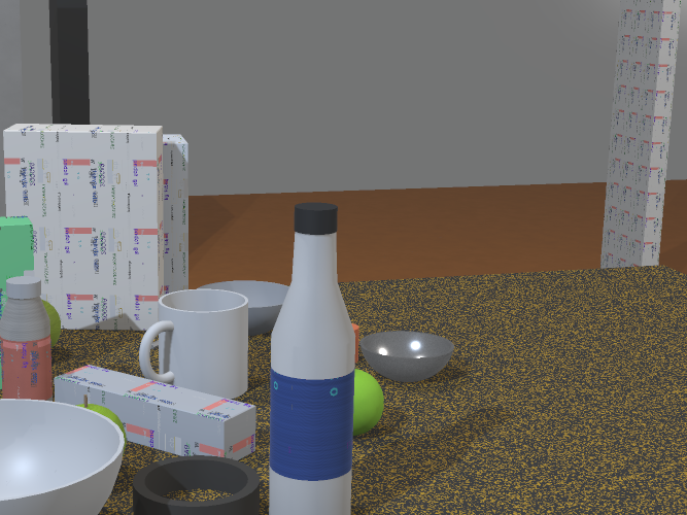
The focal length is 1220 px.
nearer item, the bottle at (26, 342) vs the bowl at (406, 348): the bottle
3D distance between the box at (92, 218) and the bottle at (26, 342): 285 millimetres
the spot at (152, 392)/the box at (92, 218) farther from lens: the box at (92, 218)
